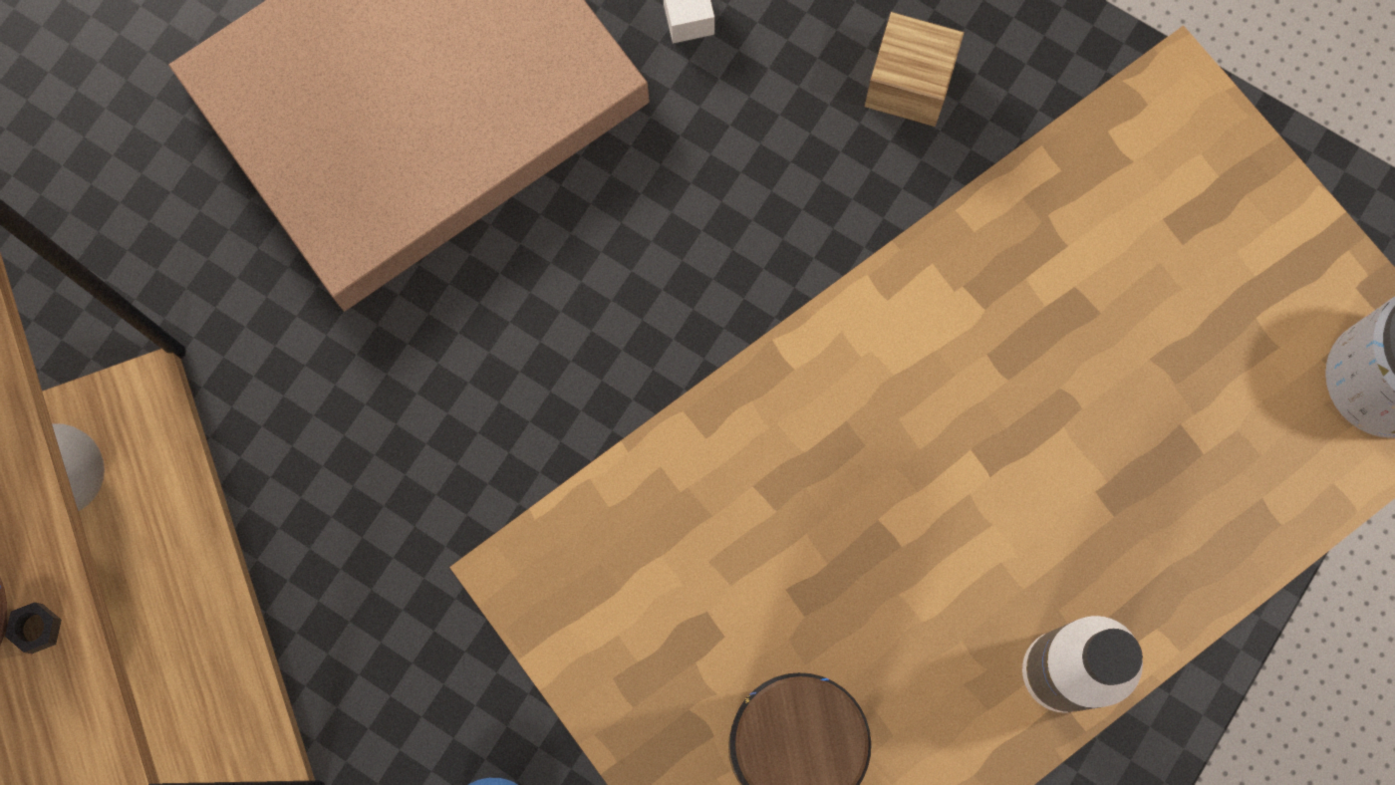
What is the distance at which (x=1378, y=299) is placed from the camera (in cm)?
115.3

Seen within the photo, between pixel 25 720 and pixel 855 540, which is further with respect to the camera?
pixel 855 540

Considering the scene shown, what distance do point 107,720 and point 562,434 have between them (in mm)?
416

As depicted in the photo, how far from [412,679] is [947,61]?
0.517 metres

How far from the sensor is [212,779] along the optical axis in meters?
1.082

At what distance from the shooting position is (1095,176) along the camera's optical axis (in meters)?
1.172

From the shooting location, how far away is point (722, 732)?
110.0 centimetres

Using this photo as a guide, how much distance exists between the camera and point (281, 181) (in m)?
1.140

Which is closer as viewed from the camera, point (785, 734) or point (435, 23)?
point (785, 734)

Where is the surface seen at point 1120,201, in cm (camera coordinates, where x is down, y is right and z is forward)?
(-12.5, 27.7, 116.8)

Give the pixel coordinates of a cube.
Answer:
(913,69)

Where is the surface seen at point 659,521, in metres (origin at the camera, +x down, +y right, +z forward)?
(0.082, -0.024, 1.127)

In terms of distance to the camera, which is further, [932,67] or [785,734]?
[932,67]

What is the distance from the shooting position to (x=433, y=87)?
115.2 centimetres

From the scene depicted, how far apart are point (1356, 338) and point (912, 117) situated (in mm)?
313

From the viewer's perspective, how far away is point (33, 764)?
77.7 centimetres

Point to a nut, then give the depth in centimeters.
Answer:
[20,621], 78.4 centimeters

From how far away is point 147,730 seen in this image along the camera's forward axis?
108.8cm

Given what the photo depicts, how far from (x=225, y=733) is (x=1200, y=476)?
2.056ft
